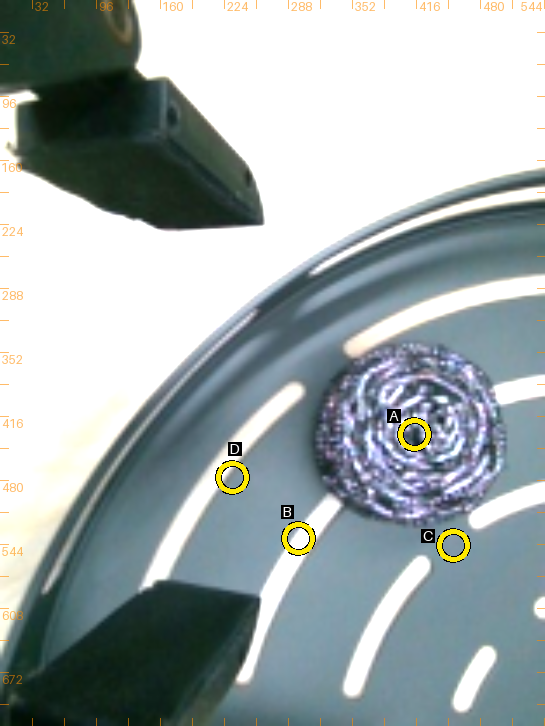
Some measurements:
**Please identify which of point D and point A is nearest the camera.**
point A

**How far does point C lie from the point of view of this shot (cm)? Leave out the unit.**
18.6

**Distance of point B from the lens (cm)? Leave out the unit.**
18.3

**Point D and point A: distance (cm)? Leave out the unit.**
7.0

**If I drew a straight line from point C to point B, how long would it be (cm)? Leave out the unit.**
5.9

